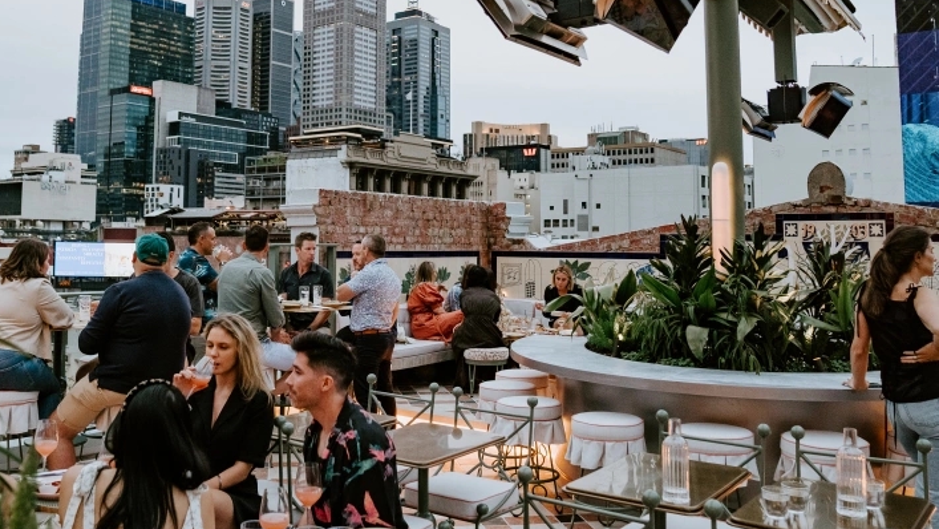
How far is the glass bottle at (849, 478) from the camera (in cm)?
280.3
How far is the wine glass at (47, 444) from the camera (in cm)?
287.9
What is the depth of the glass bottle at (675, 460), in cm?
310.5
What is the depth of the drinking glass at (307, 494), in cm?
253.1
